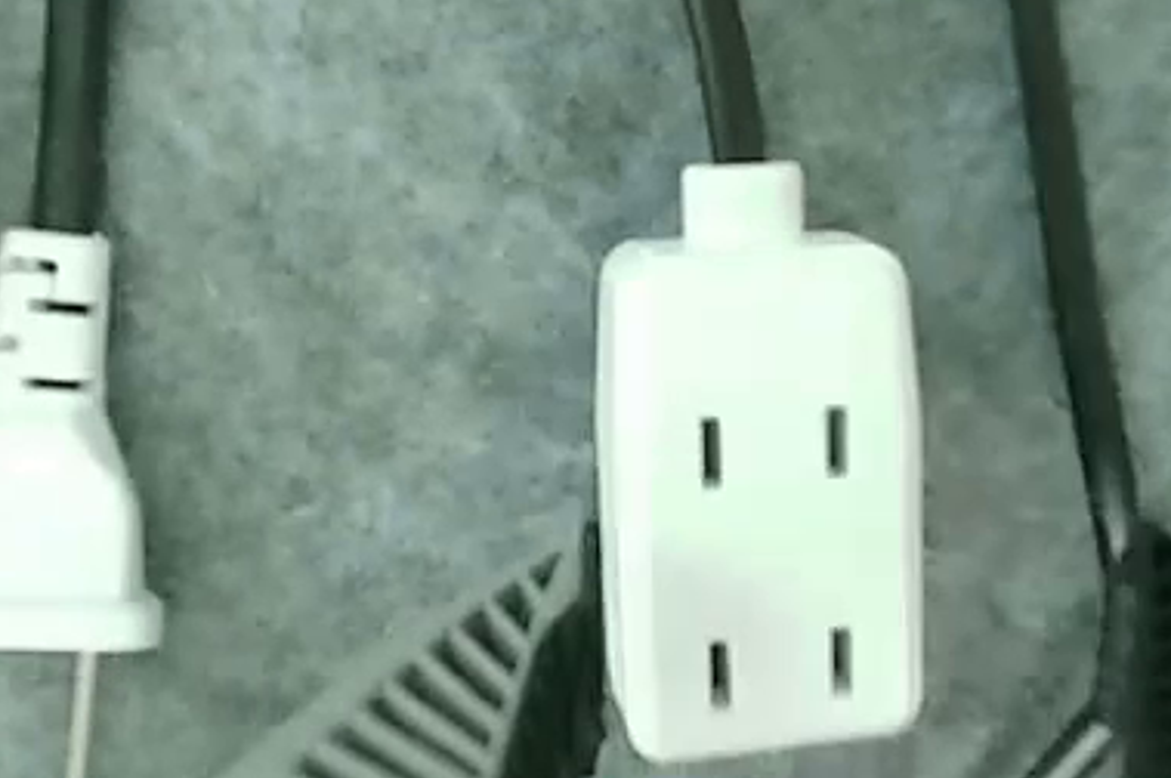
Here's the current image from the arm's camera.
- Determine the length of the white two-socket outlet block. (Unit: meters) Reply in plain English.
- About 0.057m.
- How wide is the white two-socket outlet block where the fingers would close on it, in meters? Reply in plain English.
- That'd be about 0.032m.
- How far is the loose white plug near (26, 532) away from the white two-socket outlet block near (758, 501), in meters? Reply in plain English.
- They're about 0.067m apart.
